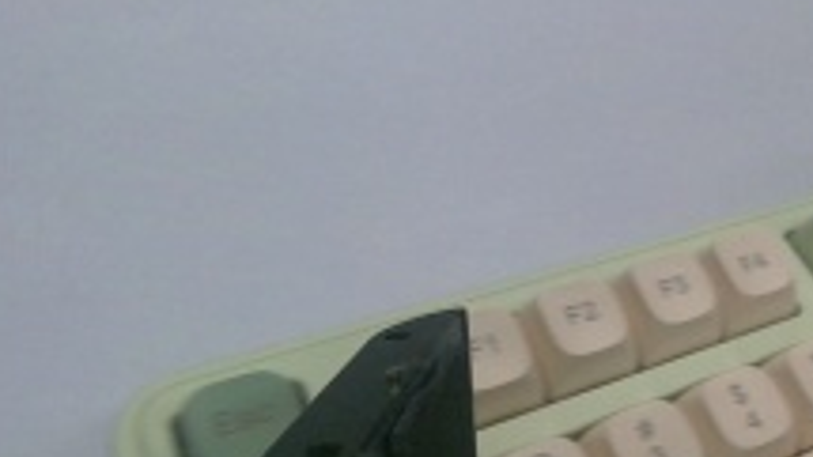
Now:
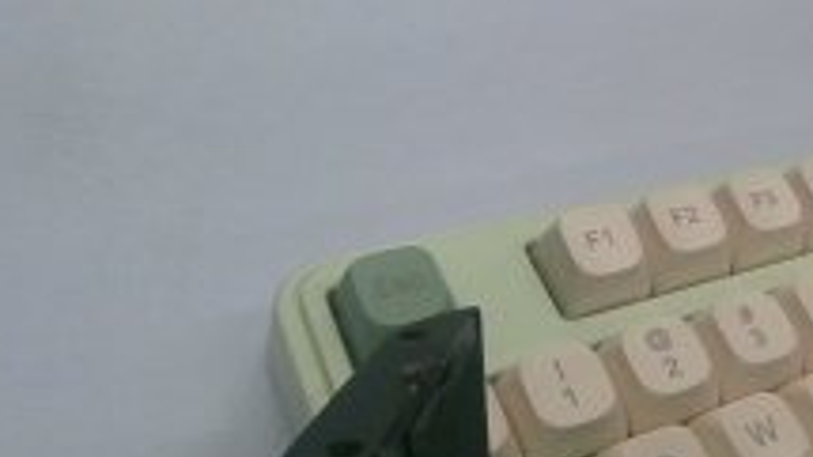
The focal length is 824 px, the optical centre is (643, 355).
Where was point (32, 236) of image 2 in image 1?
out of view
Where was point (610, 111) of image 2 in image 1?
[533, 158]
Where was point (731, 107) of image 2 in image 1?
[666, 148]
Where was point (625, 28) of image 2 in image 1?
[555, 60]
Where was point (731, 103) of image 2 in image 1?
[666, 144]
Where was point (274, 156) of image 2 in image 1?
[157, 226]
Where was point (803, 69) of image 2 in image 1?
[745, 101]
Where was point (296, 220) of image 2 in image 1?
[176, 302]
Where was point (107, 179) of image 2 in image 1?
out of view
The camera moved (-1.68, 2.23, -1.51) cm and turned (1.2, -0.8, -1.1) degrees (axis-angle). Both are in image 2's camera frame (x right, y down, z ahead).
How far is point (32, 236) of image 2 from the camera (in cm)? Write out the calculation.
Match in image 1: out of view, so can't triangulate
Estimated depth ≈ 17.9 cm
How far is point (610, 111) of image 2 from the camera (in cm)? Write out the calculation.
Match in image 1: (533, 158)
Lens distortion: small
Without the rotation = (533, 158) rotated by (-1.2, 0.8, 1.1) degrees = (549, 175)
Shift in y = 175 - 111 = 64 px
Pixels from centre = 175 - 355 = -180 px
Depth = (focal length · move down - pixels from centre · move ahead) / shift = (824 · 2.23 - (-180) · (-1.51)) / 64 = (1837.52 - 271.8) / 64 = 1565.72 / 64 = 24.5 cm
